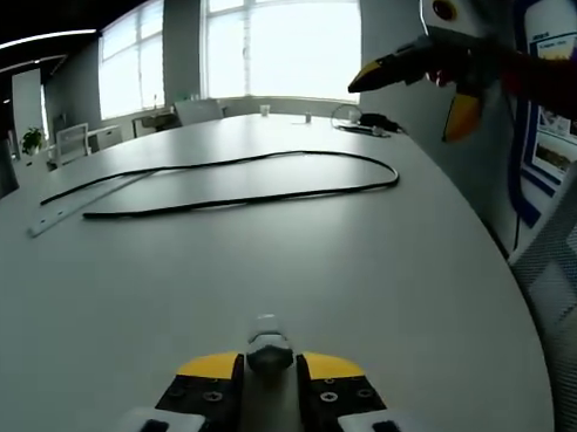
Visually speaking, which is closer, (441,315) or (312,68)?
(441,315)

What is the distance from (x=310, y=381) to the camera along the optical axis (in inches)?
2.97

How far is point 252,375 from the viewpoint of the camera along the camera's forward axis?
10.8cm

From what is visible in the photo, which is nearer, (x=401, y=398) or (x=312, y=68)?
(x=401, y=398)

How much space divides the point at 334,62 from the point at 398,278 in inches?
95.66

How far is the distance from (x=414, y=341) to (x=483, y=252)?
0.597 ft

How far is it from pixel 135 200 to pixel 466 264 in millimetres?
417

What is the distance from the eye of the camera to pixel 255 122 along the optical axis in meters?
1.27

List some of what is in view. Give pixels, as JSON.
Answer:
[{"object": "cable gland", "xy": [269, 345]}]

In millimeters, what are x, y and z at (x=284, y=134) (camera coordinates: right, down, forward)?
(-11, -295, 858)

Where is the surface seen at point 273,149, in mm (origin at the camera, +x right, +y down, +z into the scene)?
(-34, -164, 592)

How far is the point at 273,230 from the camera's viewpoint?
24.3cm

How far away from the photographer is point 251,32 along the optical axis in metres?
2.16

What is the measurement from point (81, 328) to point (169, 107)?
3541mm

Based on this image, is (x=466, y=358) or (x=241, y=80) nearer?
(x=466, y=358)

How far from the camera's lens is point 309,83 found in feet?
7.30

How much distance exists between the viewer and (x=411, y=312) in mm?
151

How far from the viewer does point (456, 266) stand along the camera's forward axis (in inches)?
7.87
